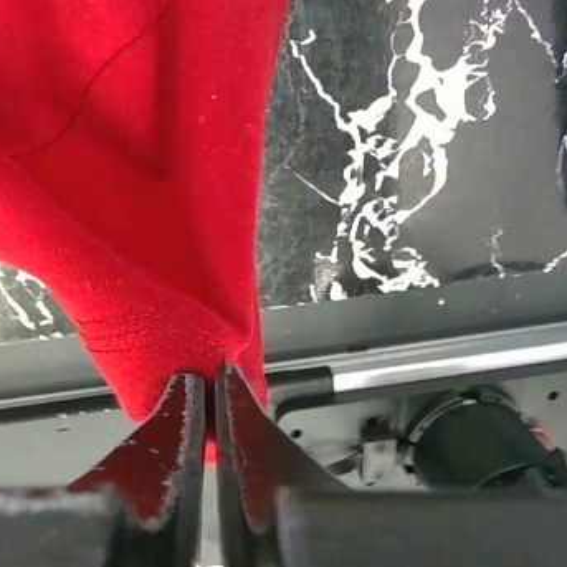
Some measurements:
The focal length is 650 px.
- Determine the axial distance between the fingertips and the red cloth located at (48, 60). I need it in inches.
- 5.9 in
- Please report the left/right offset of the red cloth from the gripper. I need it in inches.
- Left by 2.5 in
